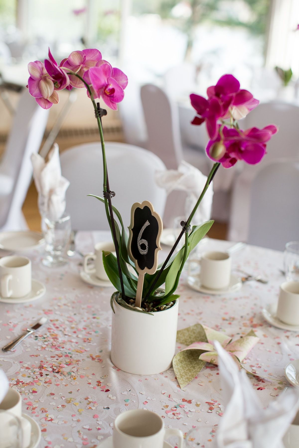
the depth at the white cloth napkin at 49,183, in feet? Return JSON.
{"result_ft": 6.0}
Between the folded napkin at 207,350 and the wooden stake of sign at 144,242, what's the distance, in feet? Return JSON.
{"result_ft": 0.9}
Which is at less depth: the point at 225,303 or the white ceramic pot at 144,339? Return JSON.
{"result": "white ceramic pot at 144,339"}
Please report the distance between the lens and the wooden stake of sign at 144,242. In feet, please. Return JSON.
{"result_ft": 4.2}
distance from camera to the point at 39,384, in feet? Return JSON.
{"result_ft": 4.3}
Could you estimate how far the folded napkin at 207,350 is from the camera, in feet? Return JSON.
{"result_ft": 4.6}
